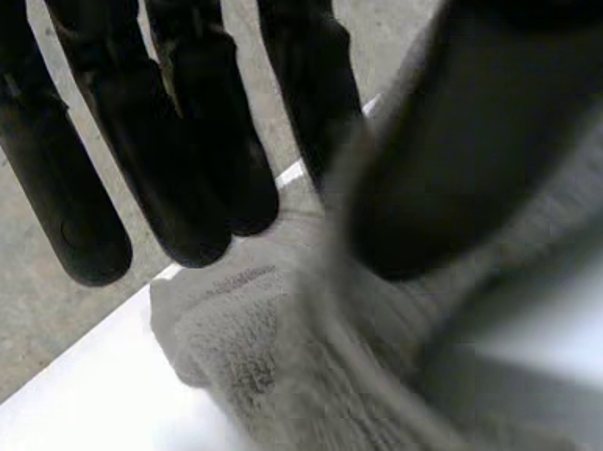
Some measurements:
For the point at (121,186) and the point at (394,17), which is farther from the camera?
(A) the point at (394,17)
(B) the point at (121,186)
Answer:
(A) the point at (394,17)
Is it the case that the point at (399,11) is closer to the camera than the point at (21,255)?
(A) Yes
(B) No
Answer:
(B) No
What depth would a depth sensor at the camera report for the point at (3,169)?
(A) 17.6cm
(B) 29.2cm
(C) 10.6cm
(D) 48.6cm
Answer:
(D) 48.6cm
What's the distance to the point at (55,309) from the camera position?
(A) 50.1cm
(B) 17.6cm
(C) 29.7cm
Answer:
(A) 50.1cm
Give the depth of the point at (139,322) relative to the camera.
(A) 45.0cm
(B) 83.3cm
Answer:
(A) 45.0cm
